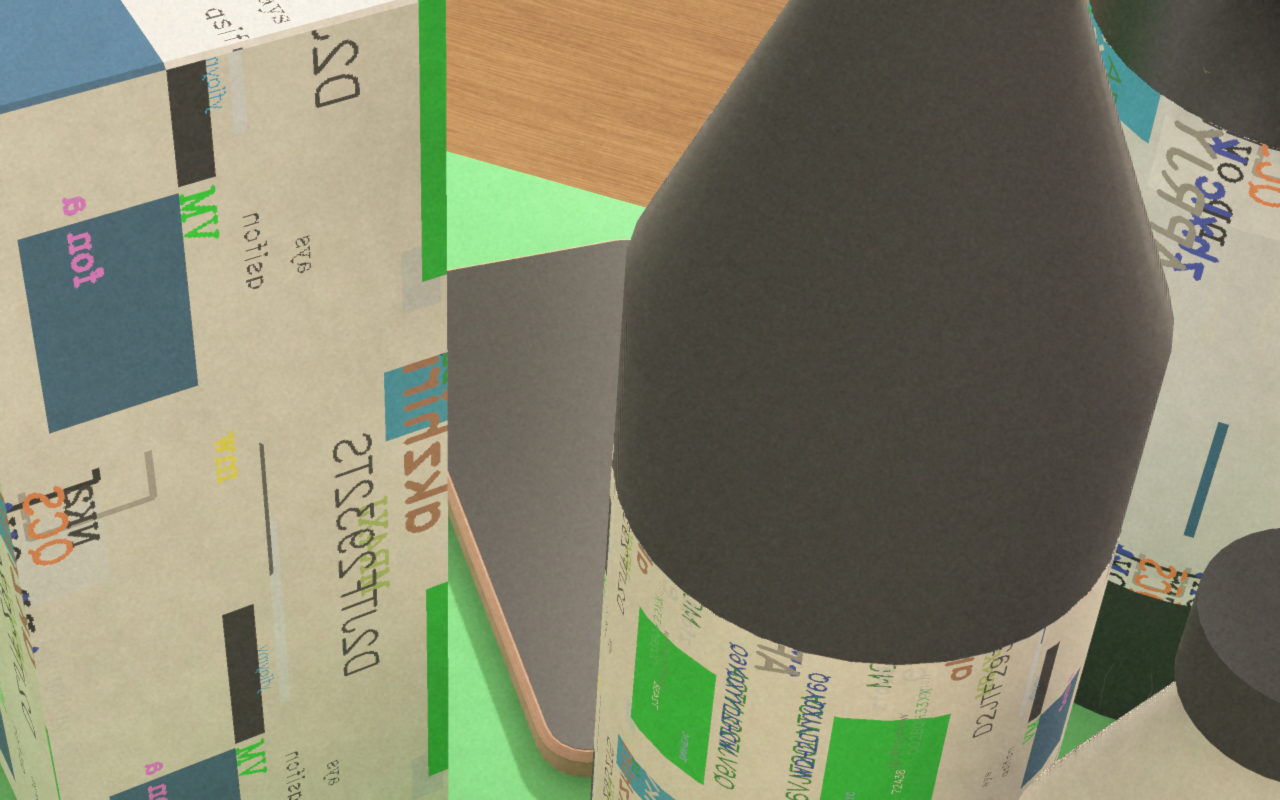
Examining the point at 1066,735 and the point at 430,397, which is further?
the point at 1066,735

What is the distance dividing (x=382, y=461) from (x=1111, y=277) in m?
0.149

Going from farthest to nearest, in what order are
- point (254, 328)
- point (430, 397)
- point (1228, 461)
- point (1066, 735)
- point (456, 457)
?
point (456, 457) → point (1066, 735) → point (1228, 461) → point (430, 397) → point (254, 328)

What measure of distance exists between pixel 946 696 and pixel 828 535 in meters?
0.038

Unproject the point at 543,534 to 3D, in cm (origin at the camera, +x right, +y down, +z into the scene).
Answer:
(-2.2, 3.0, 53.7)

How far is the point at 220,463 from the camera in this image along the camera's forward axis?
391mm

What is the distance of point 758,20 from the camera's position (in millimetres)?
2064

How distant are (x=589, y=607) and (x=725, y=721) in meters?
0.175

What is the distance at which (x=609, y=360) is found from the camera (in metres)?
0.579

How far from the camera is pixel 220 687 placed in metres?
0.428

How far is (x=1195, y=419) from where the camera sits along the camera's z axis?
0.456 metres

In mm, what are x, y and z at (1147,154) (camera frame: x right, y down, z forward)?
(90, -44, 430)

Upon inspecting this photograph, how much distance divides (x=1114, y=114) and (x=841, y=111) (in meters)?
0.039

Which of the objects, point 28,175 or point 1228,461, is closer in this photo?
point 28,175

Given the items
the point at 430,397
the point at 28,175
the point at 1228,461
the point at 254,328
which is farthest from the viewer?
the point at 1228,461

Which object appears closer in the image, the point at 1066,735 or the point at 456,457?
the point at 1066,735

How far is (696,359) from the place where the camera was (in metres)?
0.313

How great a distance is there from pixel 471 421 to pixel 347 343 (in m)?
0.174

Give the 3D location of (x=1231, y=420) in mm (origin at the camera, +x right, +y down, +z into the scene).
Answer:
(111, 4, 454)

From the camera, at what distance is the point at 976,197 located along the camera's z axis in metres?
0.293

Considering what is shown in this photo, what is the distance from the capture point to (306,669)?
437mm

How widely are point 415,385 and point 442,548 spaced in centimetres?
4.3

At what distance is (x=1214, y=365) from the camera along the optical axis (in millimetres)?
446
